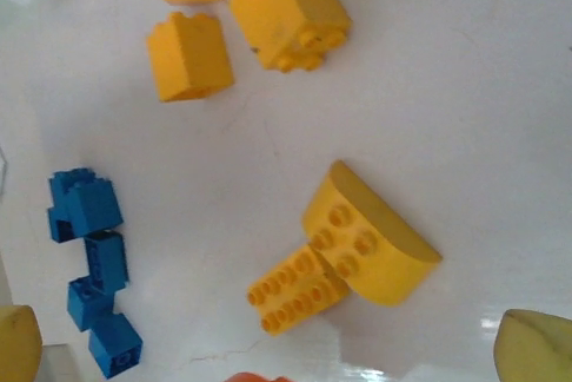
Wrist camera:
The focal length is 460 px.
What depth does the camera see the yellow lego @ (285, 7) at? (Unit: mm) 185 millimetres
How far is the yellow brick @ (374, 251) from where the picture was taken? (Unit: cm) 18.9 centimetres
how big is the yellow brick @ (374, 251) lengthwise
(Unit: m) 0.057 metres
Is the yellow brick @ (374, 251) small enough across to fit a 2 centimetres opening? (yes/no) No
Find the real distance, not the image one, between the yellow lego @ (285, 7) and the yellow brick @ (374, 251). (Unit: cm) 10.5 centimetres
